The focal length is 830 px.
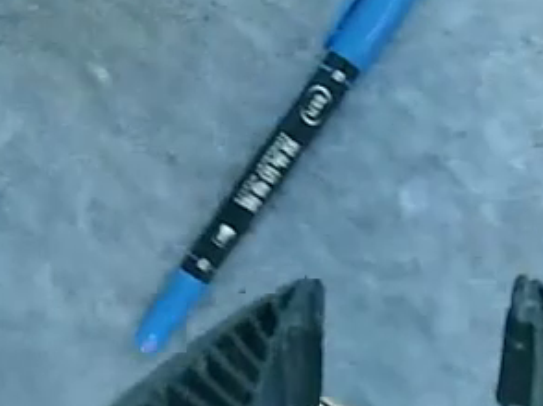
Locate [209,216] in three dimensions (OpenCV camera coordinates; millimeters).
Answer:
(-18, 4, 251)

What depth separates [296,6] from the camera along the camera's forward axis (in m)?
0.260

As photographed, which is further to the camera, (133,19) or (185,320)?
(133,19)

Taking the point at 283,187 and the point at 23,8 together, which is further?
the point at 23,8

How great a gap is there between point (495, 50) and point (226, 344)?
0.153 metres

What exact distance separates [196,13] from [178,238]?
7.4cm

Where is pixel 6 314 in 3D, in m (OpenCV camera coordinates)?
(-0.078, 0.033, 0.264)

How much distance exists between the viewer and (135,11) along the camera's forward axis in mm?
279

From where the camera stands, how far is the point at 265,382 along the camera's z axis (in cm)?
10.8

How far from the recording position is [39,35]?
0.946 ft

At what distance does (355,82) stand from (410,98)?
18 millimetres

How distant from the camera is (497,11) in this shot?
238mm

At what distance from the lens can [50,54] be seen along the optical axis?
285 mm

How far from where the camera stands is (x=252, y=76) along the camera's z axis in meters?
0.258

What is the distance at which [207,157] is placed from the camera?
0.255 m

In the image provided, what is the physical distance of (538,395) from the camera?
0.327ft

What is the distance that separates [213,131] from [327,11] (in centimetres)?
5.1

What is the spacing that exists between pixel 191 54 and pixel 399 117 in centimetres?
7.2

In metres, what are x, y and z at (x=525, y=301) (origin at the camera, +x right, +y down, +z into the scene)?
(0.037, 0.015, 0.120)

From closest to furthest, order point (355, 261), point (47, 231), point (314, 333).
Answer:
point (314, 333), point (355, 261), point (47, 231)

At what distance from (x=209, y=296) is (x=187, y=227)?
0.022 m

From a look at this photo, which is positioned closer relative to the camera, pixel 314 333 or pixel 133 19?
pixel 314 333

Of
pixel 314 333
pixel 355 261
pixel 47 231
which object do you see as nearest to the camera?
pixel 314 333
